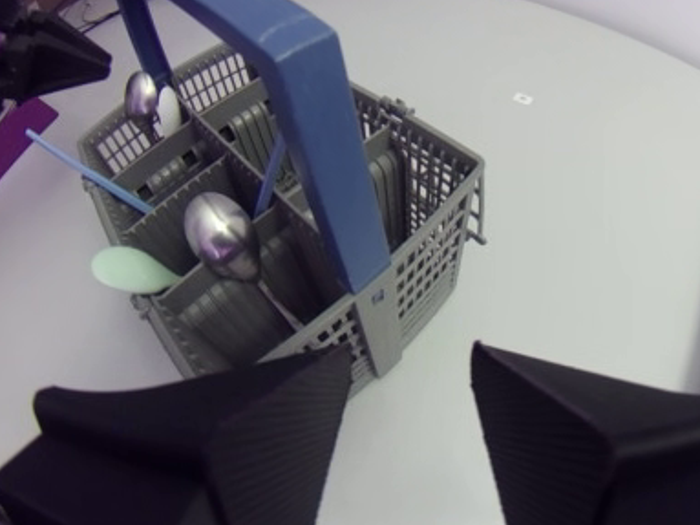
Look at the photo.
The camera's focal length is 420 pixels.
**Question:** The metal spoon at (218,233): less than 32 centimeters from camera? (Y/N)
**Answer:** Y

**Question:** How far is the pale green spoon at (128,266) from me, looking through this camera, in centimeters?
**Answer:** 16.0 centimeters

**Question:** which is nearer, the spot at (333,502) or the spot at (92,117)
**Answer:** the spot at (333,502)

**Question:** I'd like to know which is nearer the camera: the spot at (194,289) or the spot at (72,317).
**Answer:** the spot at (194,289)

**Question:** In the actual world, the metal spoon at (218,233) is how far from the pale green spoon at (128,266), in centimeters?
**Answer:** 4.3 centimeters

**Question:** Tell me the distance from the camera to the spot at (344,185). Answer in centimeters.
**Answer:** 11.1 centimeters

